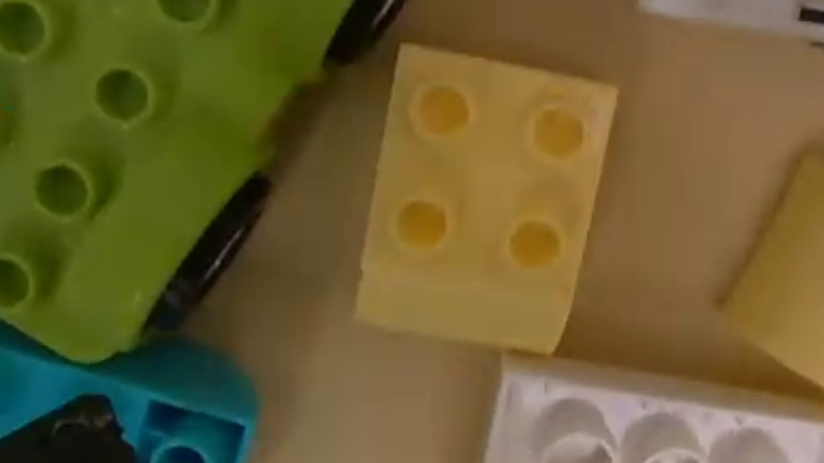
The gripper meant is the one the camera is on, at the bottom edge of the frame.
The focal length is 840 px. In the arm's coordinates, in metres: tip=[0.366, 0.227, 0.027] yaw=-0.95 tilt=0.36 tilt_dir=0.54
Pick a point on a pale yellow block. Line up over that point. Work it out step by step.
Pale yellow block: pixel (489, 197)
Going straight down, the gripper lands at: (521, 345)
Offset right in the picture ~ -0.005 m
Offset up in the picture ~ 0.024 m
Picture right, in the arm's axes = (cos(yaw), sin(yaw)) = (cos(-0.95), sin(-0.95)) = (0.582, -0.813)
Picture up, in the arm's axes = (-sin(yaw), cos(yaw)) = (0.813, 0.582)
Move = offset right * picture right + offset up * picture up = -0.005 * (0.582, -0.813) + 0.024 * (0.813, 0.582) = (0.017, 0.018) m
New position = tip + move = (0.366, 0.227) + (0.017, 0.018) = (0.383, 0.245) m
Distance to move = sqrt(0.017**2 + 0.018**2) = 0.025 m
Lined up to begin with (within 0.02 m)? 0.025 >= 0.02, so no
